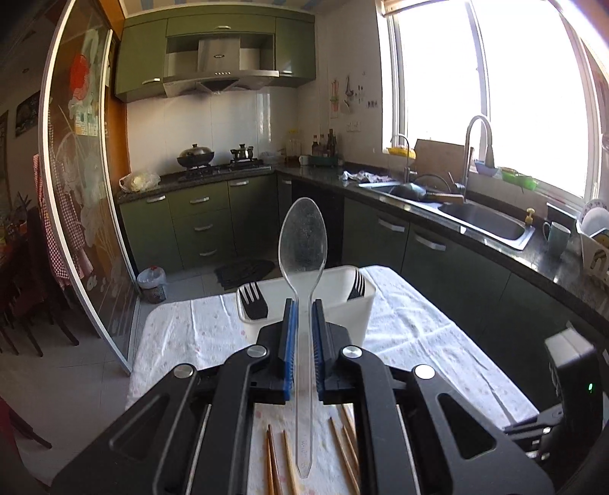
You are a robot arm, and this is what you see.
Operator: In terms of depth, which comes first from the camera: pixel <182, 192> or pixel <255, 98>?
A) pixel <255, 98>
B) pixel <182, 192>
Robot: B
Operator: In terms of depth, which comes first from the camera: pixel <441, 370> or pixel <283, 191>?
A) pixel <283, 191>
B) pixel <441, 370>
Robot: B
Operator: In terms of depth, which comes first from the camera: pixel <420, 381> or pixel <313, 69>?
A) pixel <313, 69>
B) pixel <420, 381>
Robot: B
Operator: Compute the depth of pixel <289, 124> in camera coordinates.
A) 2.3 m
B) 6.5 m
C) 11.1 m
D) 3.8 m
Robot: A
